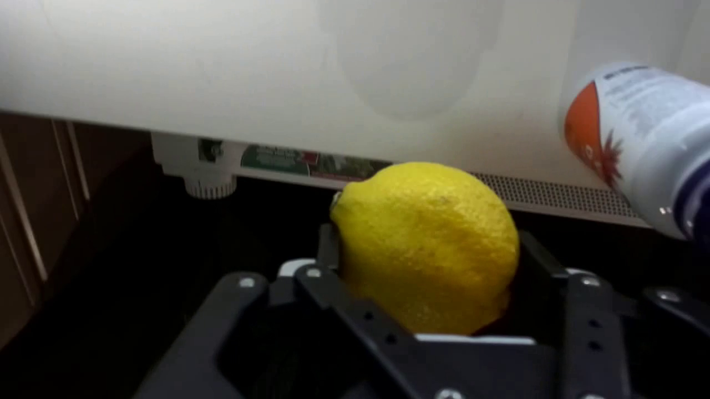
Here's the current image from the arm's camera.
1. Distance of pixel (x=553, y=162) from the lens?
around 22.1 centimetres
2. Estimate the true distance between pixel (x=553, y=162) and pixel (x=449, y=124).
around 6.2 centimetres
3. Does the camera see pixel (x=178, y=45) from a shorter distance than pixel (x=669, y=303)?
no
4. What depth would a depth sensor at the camera report for pixel (x=462, y=129)?
around 21.6 centimetres
5. Quick one: depth of pixel (x=449, y=124)?
around 21.5 centimetres
6. Estimate depth: pixel (x=342, y=133).
around 22.1 centimetres
7. How far off is pixel (x=342, y=133) from pixel (x=178, y=45)?
around 9.3 centimetres
